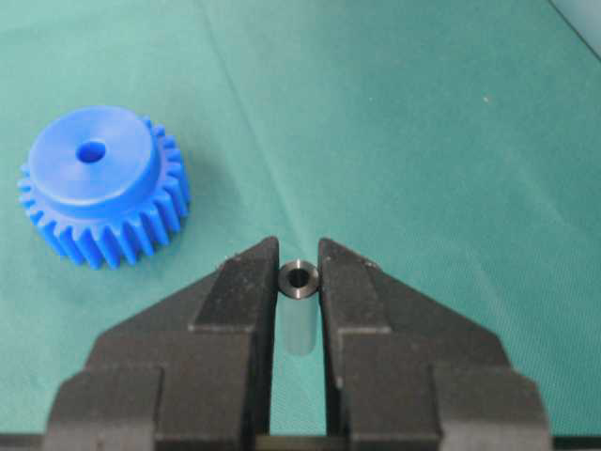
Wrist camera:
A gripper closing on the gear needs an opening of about 3.0 inches.
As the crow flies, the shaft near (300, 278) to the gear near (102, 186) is 6.0 inches.
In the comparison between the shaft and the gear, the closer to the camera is the shaft.
